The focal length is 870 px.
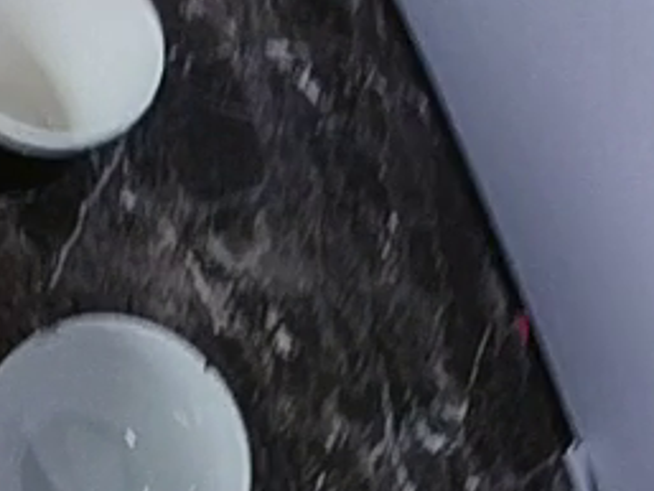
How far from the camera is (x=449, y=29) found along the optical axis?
1.889 ft

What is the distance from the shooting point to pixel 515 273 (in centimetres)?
58.2

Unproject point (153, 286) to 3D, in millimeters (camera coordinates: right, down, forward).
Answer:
(-85, 19, 421)

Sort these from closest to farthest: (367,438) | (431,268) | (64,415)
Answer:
(64,415) < (367,438) < (431,268)

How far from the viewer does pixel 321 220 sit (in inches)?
19.29

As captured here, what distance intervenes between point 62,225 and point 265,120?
138mm

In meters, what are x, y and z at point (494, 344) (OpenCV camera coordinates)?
(0.105, 0.061, 0.535)

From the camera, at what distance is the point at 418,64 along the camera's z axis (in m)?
0.576

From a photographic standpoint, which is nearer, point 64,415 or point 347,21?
point 64,415

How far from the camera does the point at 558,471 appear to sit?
0.534 m

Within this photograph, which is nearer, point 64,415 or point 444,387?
point 64,415

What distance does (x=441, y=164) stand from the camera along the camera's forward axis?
55.7 cm

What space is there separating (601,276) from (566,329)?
50 mm

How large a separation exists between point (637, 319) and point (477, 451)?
0.431ft

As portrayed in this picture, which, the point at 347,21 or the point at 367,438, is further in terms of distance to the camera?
the point at 347,21

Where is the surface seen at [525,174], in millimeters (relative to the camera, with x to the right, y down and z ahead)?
(129, -48, 559)

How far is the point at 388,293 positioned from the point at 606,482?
0.214 m

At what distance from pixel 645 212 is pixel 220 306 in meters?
0.256

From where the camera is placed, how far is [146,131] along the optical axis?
445 mm

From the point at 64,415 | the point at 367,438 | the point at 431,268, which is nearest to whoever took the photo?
the point at 64,415

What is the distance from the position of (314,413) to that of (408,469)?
0.219ft

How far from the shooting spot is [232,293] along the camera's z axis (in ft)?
1.457

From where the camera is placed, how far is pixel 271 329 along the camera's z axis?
45.0 centimetres
